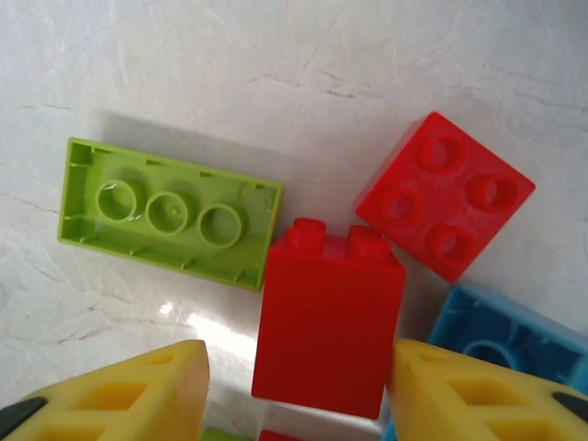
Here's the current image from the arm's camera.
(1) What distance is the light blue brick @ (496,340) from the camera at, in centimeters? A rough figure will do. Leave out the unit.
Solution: 9
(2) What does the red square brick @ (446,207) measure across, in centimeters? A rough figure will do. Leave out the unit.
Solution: 3
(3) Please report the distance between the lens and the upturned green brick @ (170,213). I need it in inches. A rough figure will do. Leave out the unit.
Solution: 4
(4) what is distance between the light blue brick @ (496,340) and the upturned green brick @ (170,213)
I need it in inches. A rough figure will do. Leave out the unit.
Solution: 4
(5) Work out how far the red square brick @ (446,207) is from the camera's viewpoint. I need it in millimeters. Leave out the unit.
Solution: 88
